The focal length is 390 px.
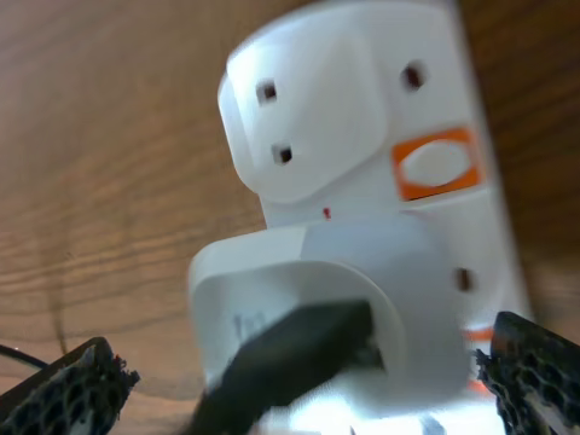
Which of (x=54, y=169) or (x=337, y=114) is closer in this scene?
(x=337, y=114)

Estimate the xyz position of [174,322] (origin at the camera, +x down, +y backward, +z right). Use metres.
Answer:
(0.048, -0.179, -0.053)

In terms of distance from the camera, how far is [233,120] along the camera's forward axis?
119 mm

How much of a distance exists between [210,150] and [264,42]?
2.24 inches

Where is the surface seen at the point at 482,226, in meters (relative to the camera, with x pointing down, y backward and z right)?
(0.002, -0.103, 0.051)

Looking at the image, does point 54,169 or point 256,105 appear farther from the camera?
point 54,169

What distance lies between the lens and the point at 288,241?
9.0 centimetres

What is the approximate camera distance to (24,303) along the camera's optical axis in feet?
0.73

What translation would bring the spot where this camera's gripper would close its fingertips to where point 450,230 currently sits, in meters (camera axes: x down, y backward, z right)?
(-0.031, -0.008, 0.043)

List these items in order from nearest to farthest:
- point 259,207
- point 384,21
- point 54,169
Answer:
point 384,21 → point 259,207 → point 54,169

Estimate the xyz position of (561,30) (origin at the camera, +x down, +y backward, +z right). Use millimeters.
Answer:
(-52, -107, 75)

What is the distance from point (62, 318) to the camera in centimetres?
21.2

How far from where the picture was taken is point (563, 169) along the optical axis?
111mm

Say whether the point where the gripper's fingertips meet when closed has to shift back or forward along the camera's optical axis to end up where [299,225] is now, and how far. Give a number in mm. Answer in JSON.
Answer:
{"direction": "forward", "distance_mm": 23}

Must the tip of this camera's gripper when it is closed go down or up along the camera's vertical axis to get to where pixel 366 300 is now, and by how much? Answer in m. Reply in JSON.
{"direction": "up", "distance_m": 0.018}

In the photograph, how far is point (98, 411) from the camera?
82 mm

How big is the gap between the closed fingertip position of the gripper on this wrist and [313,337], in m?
0.04

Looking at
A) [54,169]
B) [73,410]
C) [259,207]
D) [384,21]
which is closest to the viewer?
[73,410]

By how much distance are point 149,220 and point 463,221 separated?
132 mm

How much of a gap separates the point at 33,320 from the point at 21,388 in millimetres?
186

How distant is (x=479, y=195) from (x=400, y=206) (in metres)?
0.02

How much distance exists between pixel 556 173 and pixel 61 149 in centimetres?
21.0

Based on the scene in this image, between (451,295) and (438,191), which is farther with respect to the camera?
(438,191)

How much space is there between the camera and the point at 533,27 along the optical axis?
110 millimetres

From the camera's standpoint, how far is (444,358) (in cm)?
7.7

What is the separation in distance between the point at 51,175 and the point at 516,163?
8.20 inches

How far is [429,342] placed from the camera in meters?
0.08
